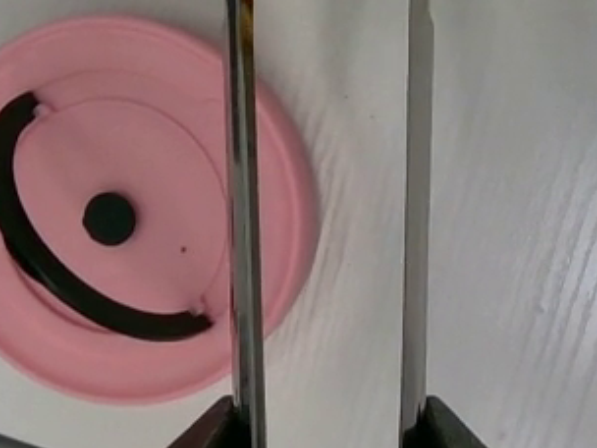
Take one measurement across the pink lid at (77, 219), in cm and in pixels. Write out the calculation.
Actual size: about 11.9 cm
Edge pixels: (74, 21), (81, 396)
Size in the image = sqrt((81 - 74)^2 + (396 - 21)^2) = 375 px
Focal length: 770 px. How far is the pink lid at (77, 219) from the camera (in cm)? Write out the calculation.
Depth = focal length * actual size / size in the image = 770 * 11.9 / 375 = 24.4 cm
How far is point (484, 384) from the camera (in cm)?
25.8
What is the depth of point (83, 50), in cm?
23.0
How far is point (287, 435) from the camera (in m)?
0.269
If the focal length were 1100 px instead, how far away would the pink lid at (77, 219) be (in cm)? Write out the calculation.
Depth = focal length * actual size / size in the image = 1100 * 11.9 / 375 = 34.9 cm
